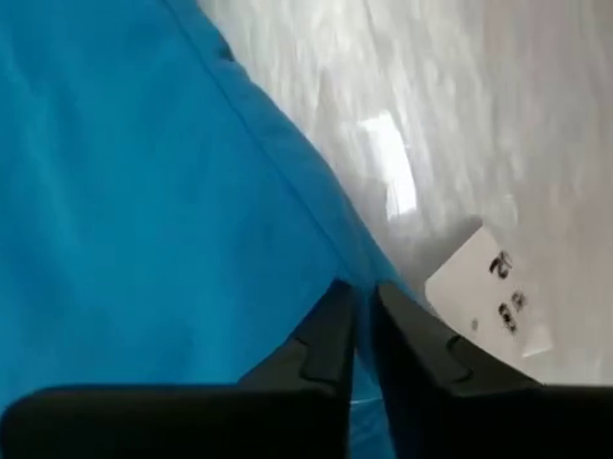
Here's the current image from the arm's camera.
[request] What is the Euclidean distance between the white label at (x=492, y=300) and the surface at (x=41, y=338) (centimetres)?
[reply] 15.8 cm.
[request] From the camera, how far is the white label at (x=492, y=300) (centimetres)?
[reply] 13.4 cm.
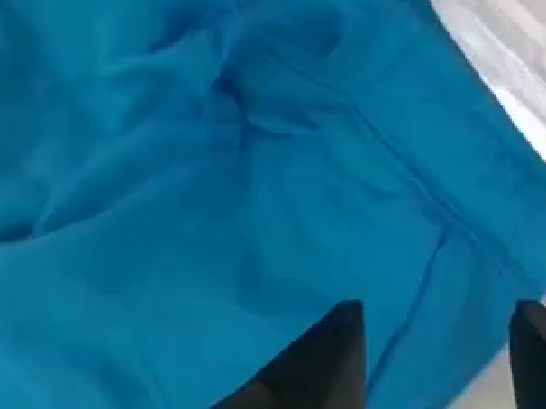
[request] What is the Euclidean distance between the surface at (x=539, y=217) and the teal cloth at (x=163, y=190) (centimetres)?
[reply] 12.6 cm.
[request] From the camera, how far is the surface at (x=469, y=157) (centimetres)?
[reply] 18.0 cm.
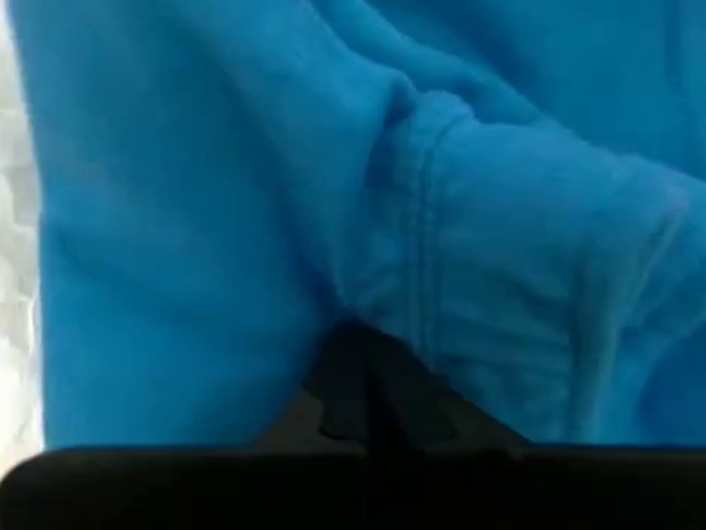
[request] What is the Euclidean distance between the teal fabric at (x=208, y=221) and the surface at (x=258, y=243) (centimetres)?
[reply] 1.3 cm.
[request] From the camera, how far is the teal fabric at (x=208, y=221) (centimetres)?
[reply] 11.1 cm.
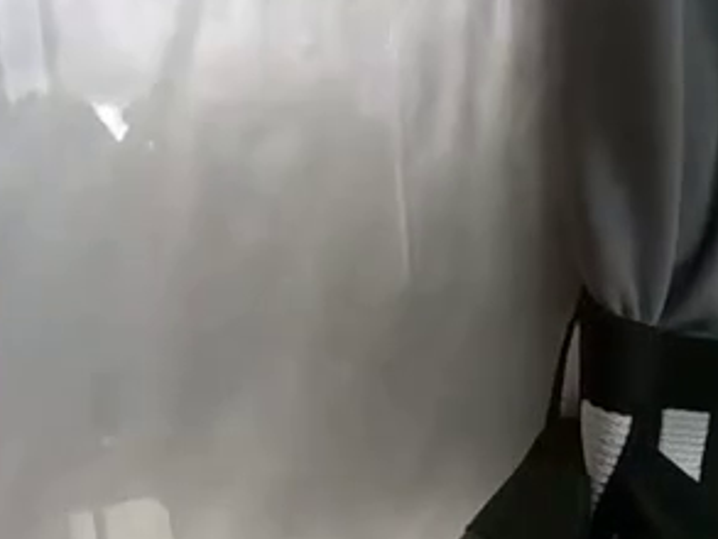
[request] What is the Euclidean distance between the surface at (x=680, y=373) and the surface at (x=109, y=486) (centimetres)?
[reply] 8.3 cm.
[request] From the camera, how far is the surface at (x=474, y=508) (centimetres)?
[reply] 11.6 cm.
